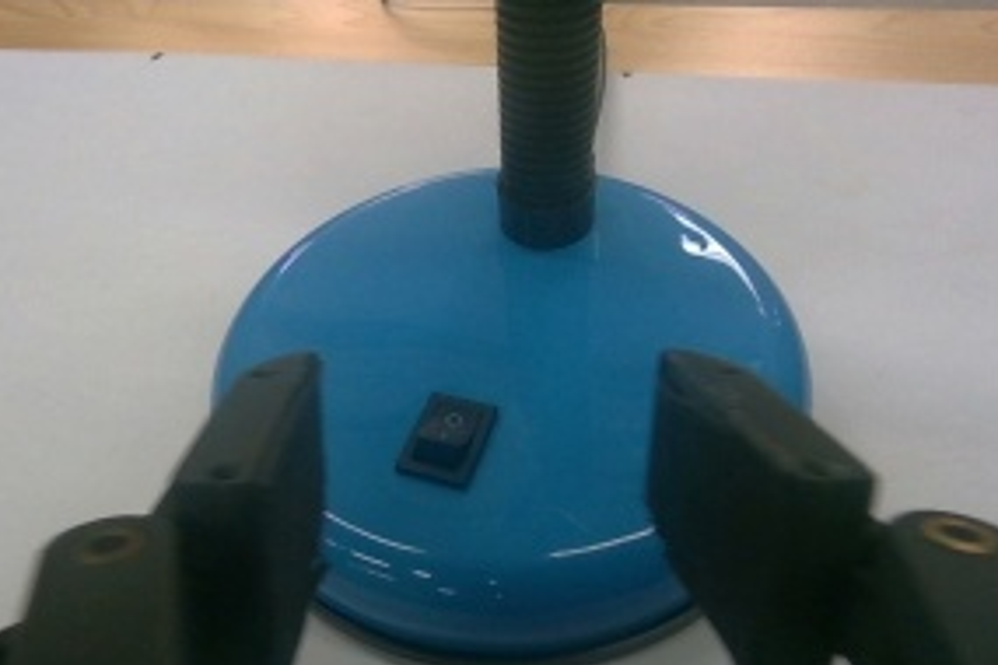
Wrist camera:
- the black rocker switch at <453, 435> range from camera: 0.156 meters
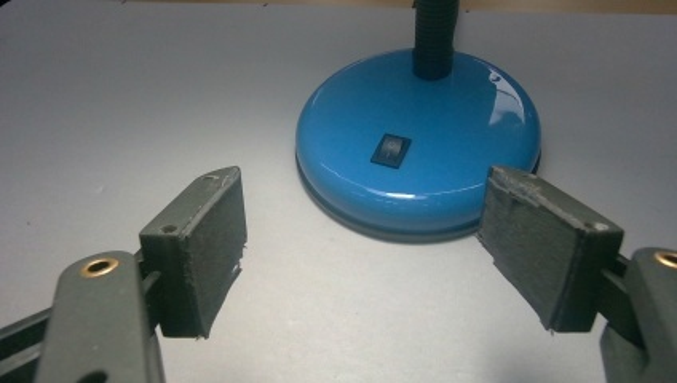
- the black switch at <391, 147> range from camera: 0.182 meters
